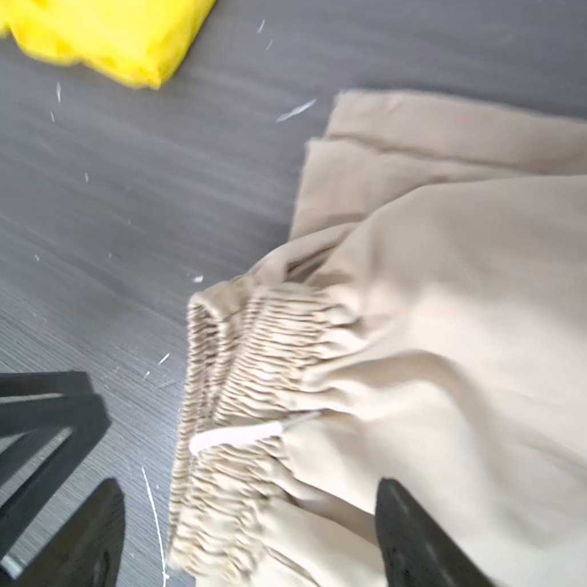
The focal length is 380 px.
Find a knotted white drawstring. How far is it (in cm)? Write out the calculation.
Location: (223, 435)
Endpoints: (189, 444), (301, 423)
Span in pixels = √((301 - 189)² + (444 - 423)²) = 114 px
Physical span ≈ 5.8 cm
Depth = focal length × physical span / span in pixels = 380 × 5.8 / 114 = 19.3 cm
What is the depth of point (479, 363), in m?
0.195
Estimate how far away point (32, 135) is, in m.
0.302
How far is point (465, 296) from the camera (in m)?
0.195
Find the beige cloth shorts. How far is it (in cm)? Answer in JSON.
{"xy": [534, 305], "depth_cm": 19.1}
